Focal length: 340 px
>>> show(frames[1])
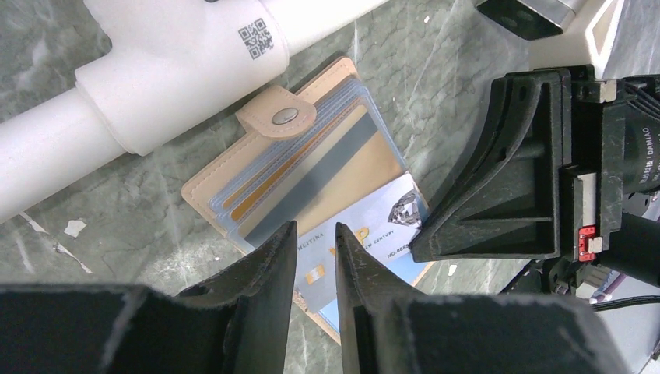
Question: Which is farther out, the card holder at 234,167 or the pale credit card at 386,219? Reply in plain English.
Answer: Of the card holder at 234,167 and the pale credit card at 386,219, the one farther from the camera is the pale credit card.

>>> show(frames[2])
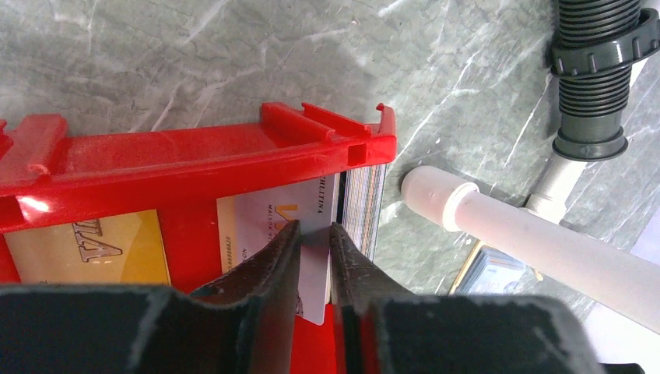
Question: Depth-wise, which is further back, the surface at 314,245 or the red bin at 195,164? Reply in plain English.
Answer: Of the surface at 314,245 and the red bin at 195,164, the one with the larger depth is the surface at 314,245.

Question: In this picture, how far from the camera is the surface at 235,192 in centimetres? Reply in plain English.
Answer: Relative to the camera, the surface at 235,192 sits at a depth of 10.0 cm.

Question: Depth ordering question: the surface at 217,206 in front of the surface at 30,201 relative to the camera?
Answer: No

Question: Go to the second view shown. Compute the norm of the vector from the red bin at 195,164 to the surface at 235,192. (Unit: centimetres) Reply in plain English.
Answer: The vector from the red bin at 195,164 to the surface at 235,192 has a length of 1.4 cm.

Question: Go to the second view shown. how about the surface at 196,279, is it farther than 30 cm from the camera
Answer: No

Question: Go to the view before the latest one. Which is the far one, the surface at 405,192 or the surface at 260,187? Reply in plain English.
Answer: In terms of distance to the camera, between the surface at 405,192 and the surface at 260,187 the larger belongs to the surface at 405,192.

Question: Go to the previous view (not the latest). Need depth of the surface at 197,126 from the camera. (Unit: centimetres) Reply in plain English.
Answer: The surface at 197,126 is at a depth of 14.7 cm.

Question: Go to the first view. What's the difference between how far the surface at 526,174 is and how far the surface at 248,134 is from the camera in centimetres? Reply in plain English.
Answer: Seen from the camera, the surface at 526,174 lies further off than the surface at 248,134 by about 3.4 cm.

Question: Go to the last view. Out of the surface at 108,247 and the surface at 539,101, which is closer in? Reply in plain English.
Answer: Comparing the surface at 108,247 with the surface at 539,101, the nearer to the camera is the surface at 108,247.

